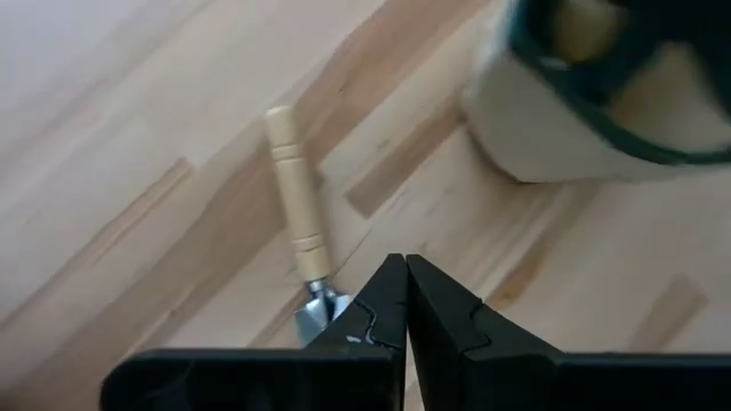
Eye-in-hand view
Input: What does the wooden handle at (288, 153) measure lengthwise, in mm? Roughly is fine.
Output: 94
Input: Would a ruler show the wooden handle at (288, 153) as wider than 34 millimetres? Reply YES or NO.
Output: NO
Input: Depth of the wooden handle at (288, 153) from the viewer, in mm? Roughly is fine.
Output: 193
